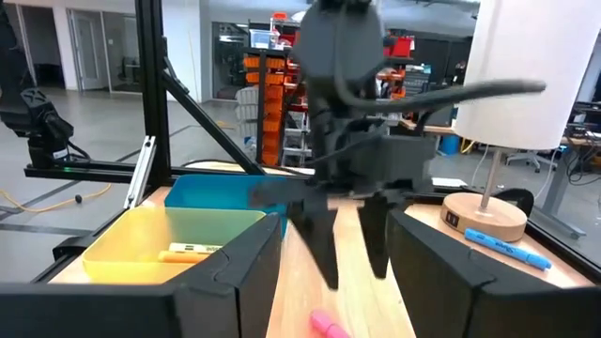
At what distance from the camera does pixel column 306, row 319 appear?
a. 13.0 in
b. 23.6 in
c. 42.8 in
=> a
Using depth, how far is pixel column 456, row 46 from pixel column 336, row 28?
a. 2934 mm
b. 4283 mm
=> b
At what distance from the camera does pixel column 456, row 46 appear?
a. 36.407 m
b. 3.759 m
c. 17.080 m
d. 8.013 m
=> b
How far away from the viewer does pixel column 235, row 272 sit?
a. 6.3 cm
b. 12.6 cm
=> a
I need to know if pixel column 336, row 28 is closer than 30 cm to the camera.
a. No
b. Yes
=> b
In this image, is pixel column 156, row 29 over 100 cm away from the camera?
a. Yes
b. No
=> b
